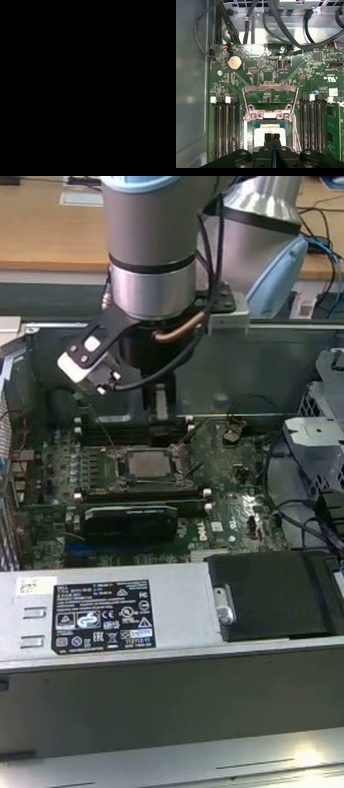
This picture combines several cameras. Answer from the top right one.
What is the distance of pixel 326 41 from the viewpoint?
198mm

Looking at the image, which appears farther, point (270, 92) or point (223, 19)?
point (223, 19)

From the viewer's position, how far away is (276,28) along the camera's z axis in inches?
8.92

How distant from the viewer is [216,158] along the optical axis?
0.649 feet

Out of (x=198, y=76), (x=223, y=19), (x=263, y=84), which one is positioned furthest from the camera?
(x=223, y=19)

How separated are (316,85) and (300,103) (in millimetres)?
35

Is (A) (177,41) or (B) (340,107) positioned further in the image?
(B) (340,107)

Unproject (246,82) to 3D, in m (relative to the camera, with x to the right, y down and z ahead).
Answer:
(-0.020, -0.003, 0.208)

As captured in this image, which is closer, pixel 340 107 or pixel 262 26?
pixel 340 107

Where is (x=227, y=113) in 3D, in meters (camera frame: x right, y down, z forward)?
(-0.047, 0.043, 0.202)

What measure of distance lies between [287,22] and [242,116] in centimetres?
16.5

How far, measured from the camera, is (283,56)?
20.9 cm

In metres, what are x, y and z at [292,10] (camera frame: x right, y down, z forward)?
(0.053, -0.119, 0.224)

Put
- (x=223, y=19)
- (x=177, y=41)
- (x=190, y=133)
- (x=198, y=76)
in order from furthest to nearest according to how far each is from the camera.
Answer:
(x=223, y=19)
(x=198, y=76)
(x=190, y=133)
(x=177, y=41)

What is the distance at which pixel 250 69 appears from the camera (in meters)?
0.21

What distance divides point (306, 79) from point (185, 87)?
160mm

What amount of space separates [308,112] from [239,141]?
0.11 m

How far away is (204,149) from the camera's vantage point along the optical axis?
19.4 cm

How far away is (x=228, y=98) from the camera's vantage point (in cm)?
18.9

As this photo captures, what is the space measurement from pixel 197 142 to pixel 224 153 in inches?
1.68

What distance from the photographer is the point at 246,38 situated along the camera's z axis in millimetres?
227

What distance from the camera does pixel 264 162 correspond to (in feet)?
0.29

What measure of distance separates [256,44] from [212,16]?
87 mm
